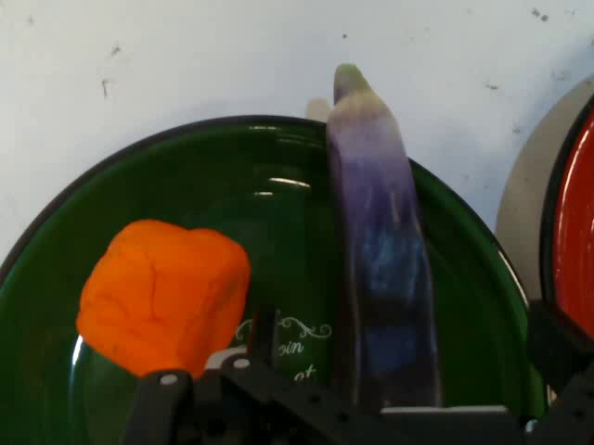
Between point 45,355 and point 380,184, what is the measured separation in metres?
0.156

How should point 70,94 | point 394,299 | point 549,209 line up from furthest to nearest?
point 70,94, point 549,209, point 394,299

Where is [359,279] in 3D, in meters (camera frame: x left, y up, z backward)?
(-0.023, -0.021, -0.204)

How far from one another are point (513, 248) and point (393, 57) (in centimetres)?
11.1

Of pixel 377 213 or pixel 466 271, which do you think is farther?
pixel 466 271

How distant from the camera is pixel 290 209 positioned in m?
0.254

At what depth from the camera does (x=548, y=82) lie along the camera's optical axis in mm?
282

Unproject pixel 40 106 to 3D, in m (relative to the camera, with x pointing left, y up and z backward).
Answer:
(0.123, 0.055, -0.271)

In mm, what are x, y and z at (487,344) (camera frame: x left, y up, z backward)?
(-80, -52, -238)

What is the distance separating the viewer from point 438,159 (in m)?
0.271

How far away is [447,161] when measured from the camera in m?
0.271

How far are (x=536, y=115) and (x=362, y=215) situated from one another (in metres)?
0.127

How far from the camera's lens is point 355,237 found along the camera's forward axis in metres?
0.206

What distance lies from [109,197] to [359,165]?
0.351 ft

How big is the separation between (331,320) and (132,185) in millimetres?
104

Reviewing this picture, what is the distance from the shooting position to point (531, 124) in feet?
0.907

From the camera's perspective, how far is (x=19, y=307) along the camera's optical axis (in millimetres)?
228

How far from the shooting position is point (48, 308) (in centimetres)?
23.7

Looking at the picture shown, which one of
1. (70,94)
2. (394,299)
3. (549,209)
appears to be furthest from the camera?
(70,94)

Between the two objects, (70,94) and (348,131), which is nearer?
(348,131)

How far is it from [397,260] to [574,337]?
0.231ft

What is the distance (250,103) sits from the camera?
0.902 feet
